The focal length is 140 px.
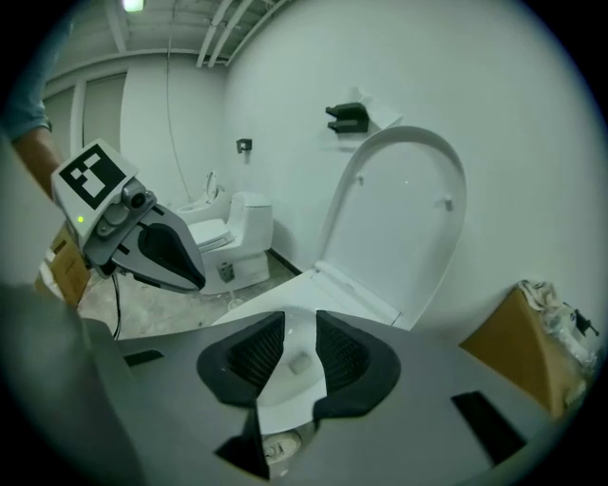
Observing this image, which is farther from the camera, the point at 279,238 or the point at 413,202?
the point at 279,238

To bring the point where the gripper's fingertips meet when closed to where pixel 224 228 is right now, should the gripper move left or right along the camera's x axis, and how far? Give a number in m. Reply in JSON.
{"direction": "left", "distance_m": 0.462}

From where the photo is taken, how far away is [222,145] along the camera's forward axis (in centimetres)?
169.5

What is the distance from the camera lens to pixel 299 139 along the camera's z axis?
2.422 feet

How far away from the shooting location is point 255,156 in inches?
44.67

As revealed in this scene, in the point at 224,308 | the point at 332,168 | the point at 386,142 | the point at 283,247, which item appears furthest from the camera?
the point at 283,247

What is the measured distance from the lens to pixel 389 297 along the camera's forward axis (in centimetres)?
36.7

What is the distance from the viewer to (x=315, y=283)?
1.616 ft

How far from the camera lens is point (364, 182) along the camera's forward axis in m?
0.398

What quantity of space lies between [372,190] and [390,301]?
13.01 inches

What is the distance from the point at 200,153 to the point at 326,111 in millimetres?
1983

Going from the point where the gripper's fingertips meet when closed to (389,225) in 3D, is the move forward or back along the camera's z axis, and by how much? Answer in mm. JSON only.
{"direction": "forward", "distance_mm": 253}

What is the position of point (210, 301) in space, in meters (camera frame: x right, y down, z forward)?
(-0.610, 0.398, 0.822)

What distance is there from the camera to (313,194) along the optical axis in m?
0.788

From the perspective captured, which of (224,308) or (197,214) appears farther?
(197,214)

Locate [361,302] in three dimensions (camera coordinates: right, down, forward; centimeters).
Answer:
(18.0, 18.4, 39.9)

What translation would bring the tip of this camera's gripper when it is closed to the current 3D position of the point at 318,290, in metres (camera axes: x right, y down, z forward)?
(0.062, 0.113, 0.360)

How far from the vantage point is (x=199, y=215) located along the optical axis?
4.359 feet

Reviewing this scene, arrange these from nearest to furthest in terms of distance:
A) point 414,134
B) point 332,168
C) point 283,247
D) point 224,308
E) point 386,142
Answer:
point 414,134, point 386,142, point 332,168, point 224,308, point 283,247

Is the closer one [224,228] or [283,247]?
[224,228]

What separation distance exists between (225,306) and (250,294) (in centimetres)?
18.3

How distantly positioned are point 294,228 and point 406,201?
74.6 centimetres

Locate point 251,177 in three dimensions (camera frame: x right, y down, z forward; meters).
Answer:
(-0.491, -0.624, 1.276)

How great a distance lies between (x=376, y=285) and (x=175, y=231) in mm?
484

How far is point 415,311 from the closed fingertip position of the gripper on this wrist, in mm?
368

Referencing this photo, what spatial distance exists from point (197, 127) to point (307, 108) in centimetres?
182.8

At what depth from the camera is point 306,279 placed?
0.506 m
